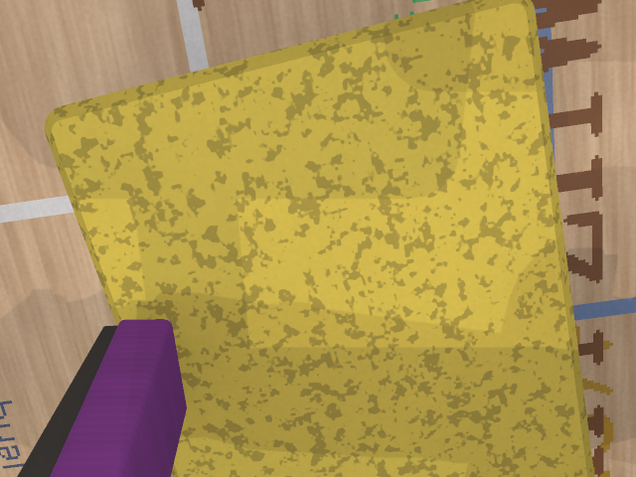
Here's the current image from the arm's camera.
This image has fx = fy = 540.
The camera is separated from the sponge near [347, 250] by 3.3 in.
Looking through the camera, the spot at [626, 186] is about 4.2 in away.
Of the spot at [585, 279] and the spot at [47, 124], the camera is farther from the spot at [585, 279].
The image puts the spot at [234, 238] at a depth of 3.3 in.
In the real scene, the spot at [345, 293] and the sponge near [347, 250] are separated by 0.3 in, point to point.
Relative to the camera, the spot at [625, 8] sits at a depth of 3.9 in.
